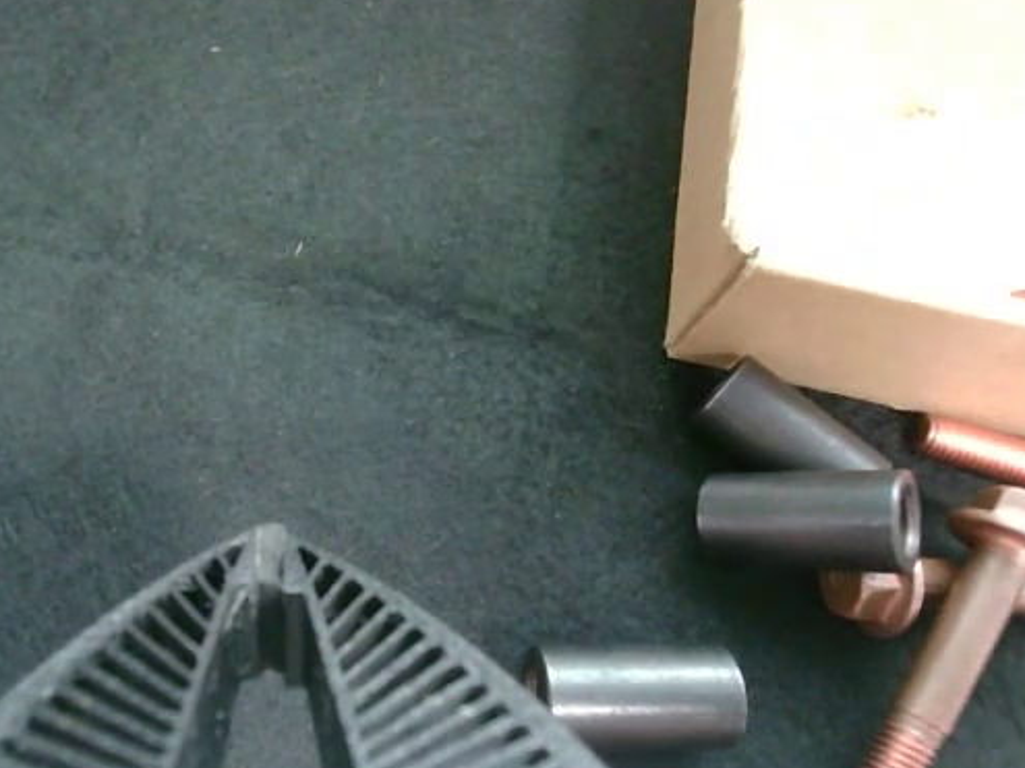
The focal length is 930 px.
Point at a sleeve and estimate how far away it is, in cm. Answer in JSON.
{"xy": [634, 692], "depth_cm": 17.5}
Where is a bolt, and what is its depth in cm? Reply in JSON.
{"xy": [930, 719], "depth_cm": 17.3}
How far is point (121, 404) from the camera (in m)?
0.209
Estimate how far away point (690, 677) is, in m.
0.176
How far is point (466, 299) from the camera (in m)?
0.224
